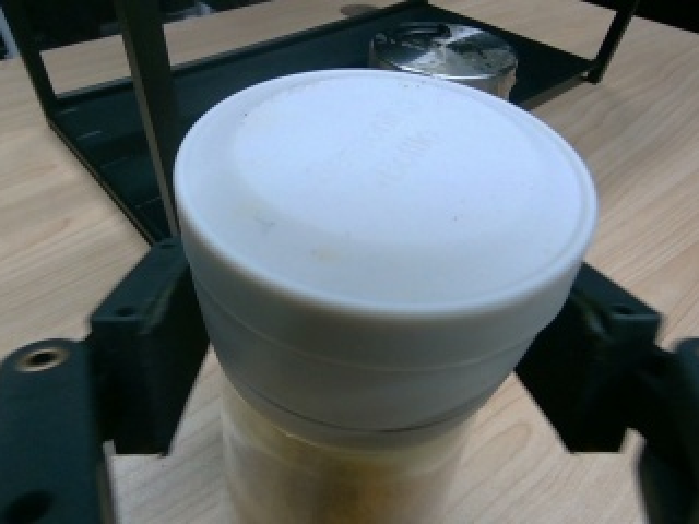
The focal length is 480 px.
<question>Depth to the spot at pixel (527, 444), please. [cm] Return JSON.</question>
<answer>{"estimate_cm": 18.7}</answer>
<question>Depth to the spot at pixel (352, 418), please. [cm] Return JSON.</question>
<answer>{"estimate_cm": 7.1}</answer>
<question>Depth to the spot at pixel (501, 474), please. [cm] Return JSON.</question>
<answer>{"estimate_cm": 17.7}</answer>
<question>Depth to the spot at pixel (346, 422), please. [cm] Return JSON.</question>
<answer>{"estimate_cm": 7.2}</answer>
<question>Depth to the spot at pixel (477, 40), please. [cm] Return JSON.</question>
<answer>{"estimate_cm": 19.1}</answer>
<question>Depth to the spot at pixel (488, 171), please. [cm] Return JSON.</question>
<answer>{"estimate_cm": 7.6}</answer>
